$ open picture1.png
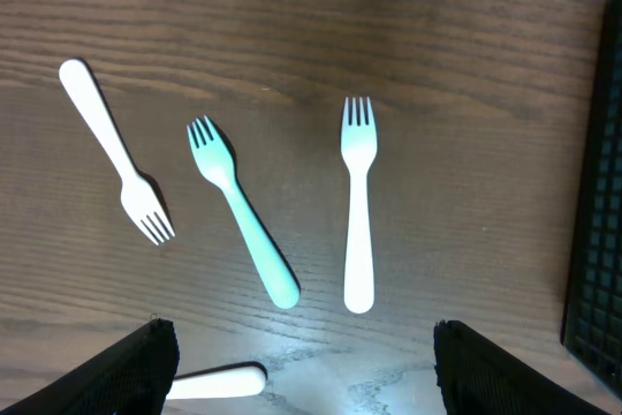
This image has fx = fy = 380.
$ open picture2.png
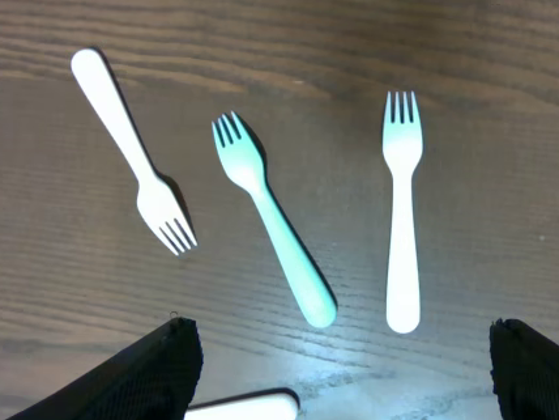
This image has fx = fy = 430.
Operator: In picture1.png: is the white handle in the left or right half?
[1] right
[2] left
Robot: 2
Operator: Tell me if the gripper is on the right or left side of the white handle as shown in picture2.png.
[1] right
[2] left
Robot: 1
